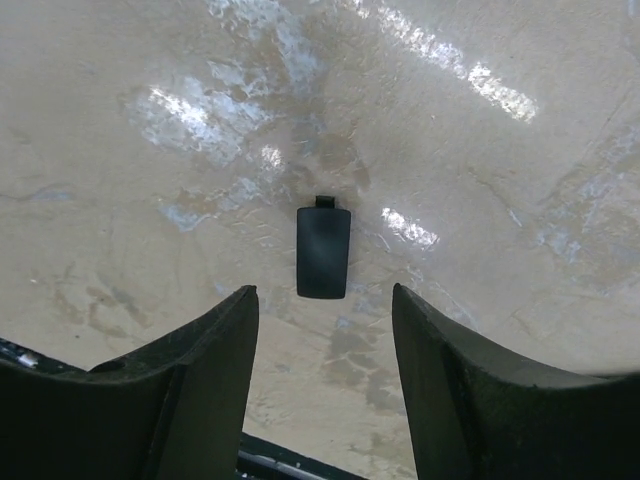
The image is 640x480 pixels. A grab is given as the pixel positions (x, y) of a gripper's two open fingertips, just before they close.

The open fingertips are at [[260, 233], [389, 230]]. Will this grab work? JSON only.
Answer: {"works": true}

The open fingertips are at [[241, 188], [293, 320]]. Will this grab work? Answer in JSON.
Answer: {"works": false, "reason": "misses"}

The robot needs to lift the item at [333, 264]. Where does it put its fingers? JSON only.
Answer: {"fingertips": [[278, 249], [367, 252]]}

